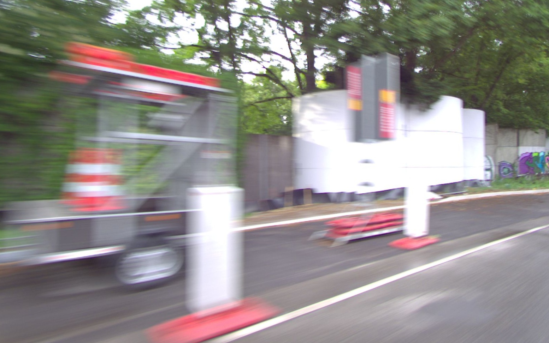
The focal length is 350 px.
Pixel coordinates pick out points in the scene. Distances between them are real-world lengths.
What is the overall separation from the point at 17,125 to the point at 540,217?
13.5 metres

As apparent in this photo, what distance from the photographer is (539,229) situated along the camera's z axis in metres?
7.65

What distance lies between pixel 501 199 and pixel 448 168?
236 centimetres

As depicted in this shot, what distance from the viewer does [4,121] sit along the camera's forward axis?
27.5ft

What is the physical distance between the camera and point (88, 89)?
5.18m

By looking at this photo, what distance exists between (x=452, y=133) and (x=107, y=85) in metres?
14.7

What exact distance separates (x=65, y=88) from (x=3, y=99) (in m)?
4.54

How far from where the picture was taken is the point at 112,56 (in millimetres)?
3922

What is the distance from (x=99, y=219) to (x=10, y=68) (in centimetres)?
520

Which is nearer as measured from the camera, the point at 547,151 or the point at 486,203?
the point at 486,203

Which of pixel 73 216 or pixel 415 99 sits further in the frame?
pixel 415 99

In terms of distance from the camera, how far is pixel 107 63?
12.8 feet

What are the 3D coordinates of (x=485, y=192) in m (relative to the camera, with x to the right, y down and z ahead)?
(8.92, 0.84, 14.50)

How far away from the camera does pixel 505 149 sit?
27.8 m

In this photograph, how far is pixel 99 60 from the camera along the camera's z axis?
3.85m

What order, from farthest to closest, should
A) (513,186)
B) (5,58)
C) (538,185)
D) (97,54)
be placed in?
(538,185), (513,186), (5,58), (97,54)

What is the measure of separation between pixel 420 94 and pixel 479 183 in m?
6.84

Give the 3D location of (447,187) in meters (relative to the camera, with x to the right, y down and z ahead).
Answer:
(7.58, 0.65, 15.06)

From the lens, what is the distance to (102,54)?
3843 mm

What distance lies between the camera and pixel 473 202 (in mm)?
12210

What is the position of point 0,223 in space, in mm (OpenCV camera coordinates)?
(-6341, 1161, 8423)

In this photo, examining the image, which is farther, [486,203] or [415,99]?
[415,99]

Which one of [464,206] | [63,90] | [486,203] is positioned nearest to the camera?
[63,90]
